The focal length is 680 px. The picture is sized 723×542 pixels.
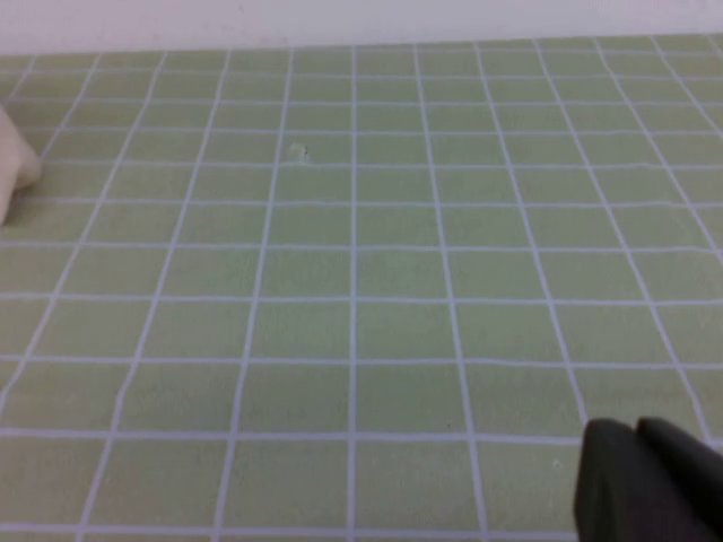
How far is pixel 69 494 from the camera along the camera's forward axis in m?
0.26

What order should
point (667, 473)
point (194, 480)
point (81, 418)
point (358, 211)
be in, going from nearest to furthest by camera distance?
point (667, 473) → point (194, 480) → point (81, 418) → point (358, 211)

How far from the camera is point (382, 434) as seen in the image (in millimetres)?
282

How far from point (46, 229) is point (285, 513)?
0.724 ft

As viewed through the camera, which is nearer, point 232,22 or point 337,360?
point 337,360

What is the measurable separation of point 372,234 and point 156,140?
6.63 inches

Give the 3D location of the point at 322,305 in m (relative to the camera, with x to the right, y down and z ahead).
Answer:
(-0.018, 0.010, 0.338)

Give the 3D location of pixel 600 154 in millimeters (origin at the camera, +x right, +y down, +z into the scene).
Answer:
(156, -86, 448)

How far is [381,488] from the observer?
0.26m

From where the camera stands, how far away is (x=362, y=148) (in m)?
0.45

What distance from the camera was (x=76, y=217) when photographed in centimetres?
38.6

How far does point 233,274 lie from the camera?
1.160ft

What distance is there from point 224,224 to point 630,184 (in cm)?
24.7

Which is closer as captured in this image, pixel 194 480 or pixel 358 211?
pixel 194 480

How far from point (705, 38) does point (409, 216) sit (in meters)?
0.37

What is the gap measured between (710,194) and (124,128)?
37.4 centimetres

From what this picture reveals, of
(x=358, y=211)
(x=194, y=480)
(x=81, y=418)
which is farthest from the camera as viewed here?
(x=358, y=211)

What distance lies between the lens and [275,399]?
294mm

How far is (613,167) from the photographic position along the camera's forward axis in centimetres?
43.7

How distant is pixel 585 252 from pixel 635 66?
0.25 metres

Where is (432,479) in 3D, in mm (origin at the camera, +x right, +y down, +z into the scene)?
(28, 75, 267)

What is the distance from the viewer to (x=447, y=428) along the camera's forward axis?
28.5cm

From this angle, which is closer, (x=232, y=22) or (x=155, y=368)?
(x=155, y=368)
